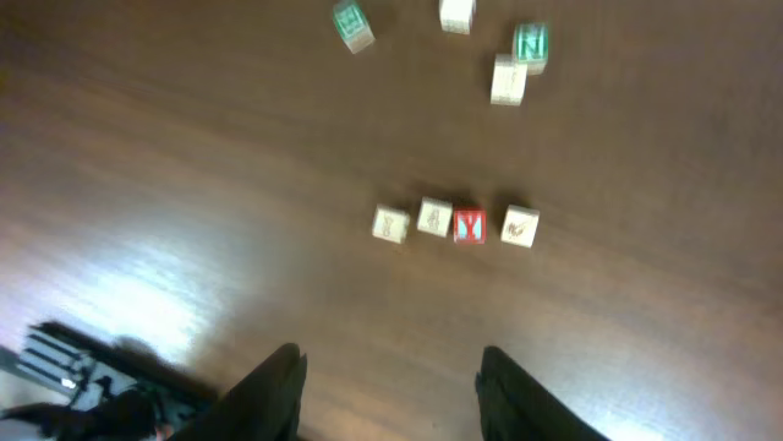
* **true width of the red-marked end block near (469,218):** 3 cm.
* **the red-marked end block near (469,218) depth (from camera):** 39 cm.
